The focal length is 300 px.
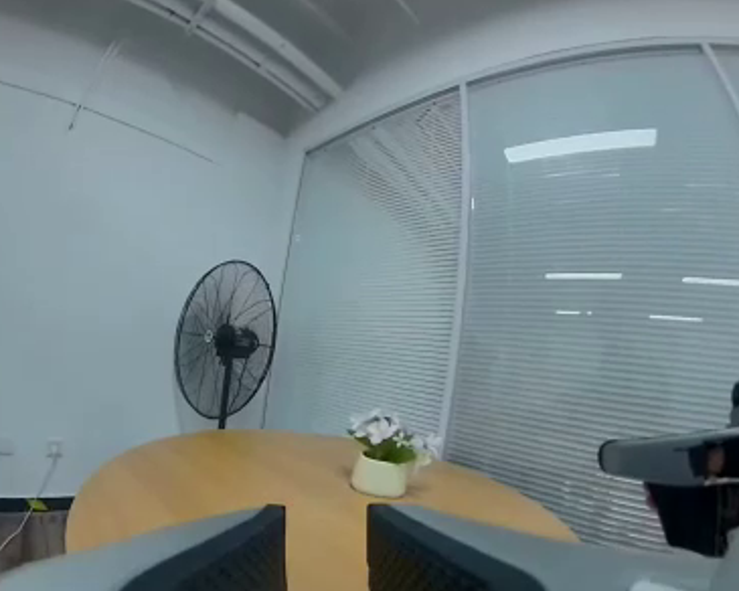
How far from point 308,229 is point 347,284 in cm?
52.2

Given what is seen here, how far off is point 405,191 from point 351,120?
77.8cm

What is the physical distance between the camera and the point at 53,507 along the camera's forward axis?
0.784 meters

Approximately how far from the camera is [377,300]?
1382 mm

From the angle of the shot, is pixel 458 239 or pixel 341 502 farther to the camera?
pixel 458 239

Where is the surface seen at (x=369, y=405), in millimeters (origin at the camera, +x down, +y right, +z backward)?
(466, 7, -1239)

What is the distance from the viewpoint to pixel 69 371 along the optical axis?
1023mm

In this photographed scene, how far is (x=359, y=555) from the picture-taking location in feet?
1.091

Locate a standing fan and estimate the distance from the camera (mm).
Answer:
[227, 341], 1339 mm

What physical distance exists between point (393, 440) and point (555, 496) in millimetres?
642

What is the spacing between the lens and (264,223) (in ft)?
6.733

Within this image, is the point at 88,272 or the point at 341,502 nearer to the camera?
the point at 341,502

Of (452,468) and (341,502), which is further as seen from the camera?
(452,468)

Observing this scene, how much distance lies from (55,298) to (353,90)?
2151 mm

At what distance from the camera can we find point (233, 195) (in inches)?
74.01

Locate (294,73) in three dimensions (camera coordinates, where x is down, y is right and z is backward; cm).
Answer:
(-149.1, -44.1, -183.3)

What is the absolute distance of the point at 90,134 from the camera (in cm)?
117.4

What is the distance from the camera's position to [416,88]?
1.619 m
